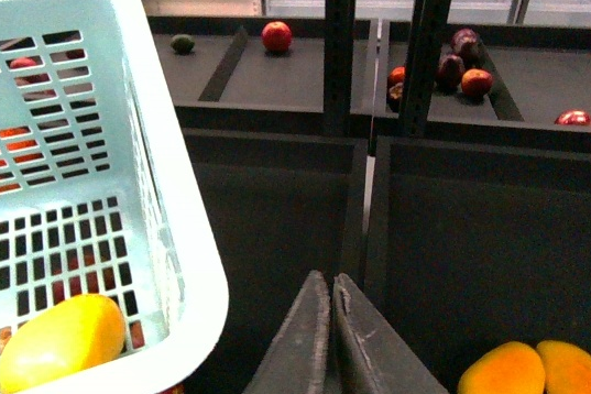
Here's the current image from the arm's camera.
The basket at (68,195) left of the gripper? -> Yep
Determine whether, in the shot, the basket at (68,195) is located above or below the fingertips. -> The basket at (68,195) appears above the fingertips in the shot.
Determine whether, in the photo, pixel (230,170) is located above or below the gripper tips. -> Pixel (230,170) appears above the gripper tips in the photo.
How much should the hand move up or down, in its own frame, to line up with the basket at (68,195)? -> It's 14.0cm down.
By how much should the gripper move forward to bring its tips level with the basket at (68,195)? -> Roughly 27.7cm ahead of the tips.
